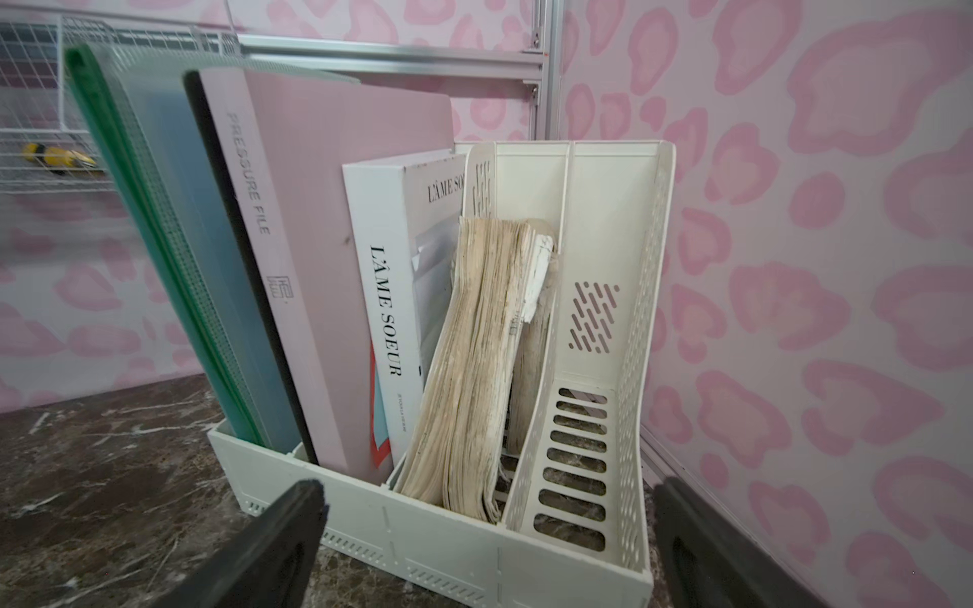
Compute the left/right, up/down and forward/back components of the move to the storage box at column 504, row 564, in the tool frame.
1.3 cm to the right, then 13.9 cm down, then 5.9 cm forward
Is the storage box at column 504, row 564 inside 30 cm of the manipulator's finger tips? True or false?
true
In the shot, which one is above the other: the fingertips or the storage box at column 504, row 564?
the fingertips
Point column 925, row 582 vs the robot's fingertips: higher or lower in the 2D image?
lower
